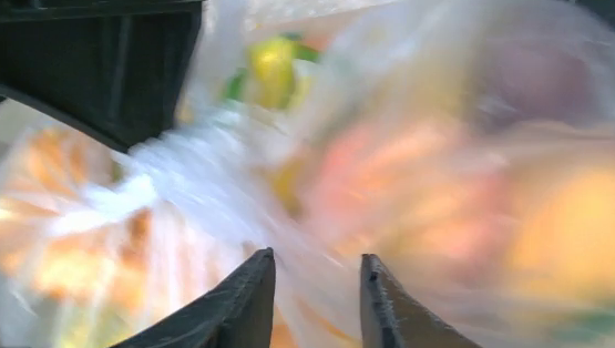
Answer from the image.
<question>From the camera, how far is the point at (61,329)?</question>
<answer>Approximately 195 millimetres</answer>
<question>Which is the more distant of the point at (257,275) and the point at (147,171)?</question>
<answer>The point at (147,171)</answer>
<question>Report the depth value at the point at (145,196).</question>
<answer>Approximately 186 millimetres</answer>
